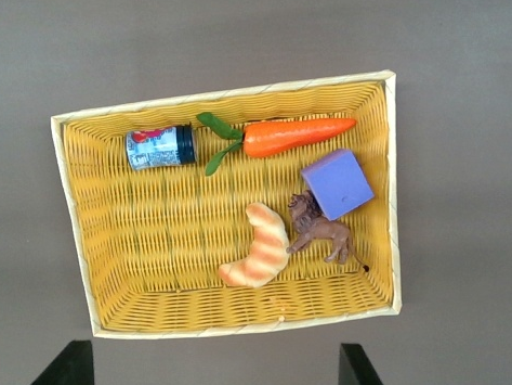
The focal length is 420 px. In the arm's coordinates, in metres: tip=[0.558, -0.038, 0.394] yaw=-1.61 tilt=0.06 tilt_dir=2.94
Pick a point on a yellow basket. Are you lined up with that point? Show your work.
Yellow basket: at (155, 230)
Going straight down, the gripper lands at: (240, 193)
Offset right in the image ~ -0.114 m
Offset up in the image ~ -0.050 m
Image right, in the arm's axes = (cos(yaw), sin(yaw)) = (cos(-1.61), sin(-1.61)) = (-0.039, -0.999)
Image up, in the arm's axes = (-sin(yaw), cos(yaw)) = (0.999, -0.039)
Move = offset right * image right + offset up * image up = -0.114 * (-0.039, -0.999) + (-0.050) * (0.999, -0.039) = (-0.046, 0.116) m
Goal = tip + move = (0.558, -0.038) + (-0.046, 0.116) = (0.512, 0.078) m
Length of the move = sqrt((-0.046)**2 + 0.116**2) = 0.125 m
Lined up (within 0.02 m)? 0.125 >= 0.02, so no
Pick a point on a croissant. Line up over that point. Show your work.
Croissant: at (268, 257)
Going straight down, the gripper lands at: (240, 193)
Offset right in the image ~ 0.035 m
Offset up in the image ~ -0.076 m
Image right, in the arm's axes = (cos(yaw), sin(yaw)) = (cos(-1.61), sin(-1.61)) = (-0.039, -0.999)
Image up, in the arm's axes = (-sin(yaw), cos(yaw)) = (0.999, -0.039)
Move = offset right * image right + offset up * image up = 0.035 * (-0.039, -0.999) + (-0.076) * (0.999, -0.039) = (-0.077, -0.032) m
Goal = tip + move = (0.558, -0.038) + (-0.077, -0.032) = (0.481, -0.070) m
Length of the move = sqrt((-0.077)**2 + (-0.032)**2) = 0.083 m
Lined up before the move (within 0.02 m)? 0.083 >= 0.02, so no
